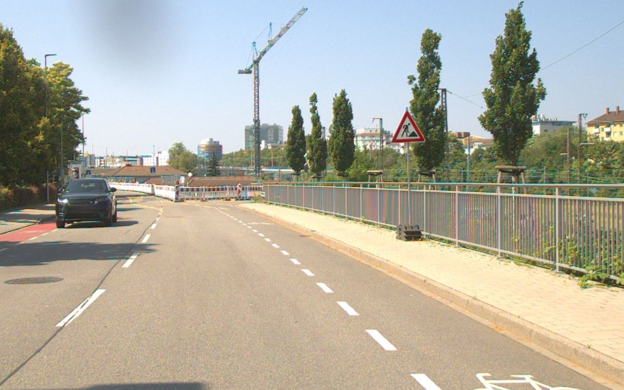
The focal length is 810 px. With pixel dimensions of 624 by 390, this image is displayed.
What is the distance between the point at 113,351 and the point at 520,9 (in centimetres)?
1434

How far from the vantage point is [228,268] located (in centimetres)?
1433

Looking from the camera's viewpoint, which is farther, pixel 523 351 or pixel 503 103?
pixel 503 103

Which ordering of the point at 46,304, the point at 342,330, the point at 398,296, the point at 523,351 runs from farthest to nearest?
the point at 398,296 > the point at 46,304 > the point at 342,330 > the point at 523,351

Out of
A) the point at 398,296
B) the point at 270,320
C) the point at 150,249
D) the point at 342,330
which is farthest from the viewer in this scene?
the point at 150,249

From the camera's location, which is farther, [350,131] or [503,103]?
[350,131]

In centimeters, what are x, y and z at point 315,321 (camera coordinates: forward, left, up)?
(901, -3, -134)

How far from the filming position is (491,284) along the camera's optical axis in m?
11.2

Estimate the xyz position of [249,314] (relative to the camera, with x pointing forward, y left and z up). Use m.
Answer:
(9.39, 0.72, -1.31)

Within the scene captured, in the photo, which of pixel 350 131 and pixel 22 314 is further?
pixel 350 131

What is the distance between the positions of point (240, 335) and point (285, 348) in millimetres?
757

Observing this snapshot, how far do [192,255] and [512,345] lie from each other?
10236 millimetres

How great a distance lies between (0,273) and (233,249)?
5.85 meters

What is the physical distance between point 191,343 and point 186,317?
5.17ft

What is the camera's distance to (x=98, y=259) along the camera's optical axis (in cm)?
1594

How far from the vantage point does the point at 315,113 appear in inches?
1837

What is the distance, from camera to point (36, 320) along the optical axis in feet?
29.2

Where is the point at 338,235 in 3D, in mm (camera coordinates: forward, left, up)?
(21354, -683, -1017)

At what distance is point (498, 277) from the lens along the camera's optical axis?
1191cm

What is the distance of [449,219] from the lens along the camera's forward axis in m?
18.3

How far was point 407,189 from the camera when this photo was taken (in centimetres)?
2159

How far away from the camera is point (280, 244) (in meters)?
20.1

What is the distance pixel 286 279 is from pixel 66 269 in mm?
4279
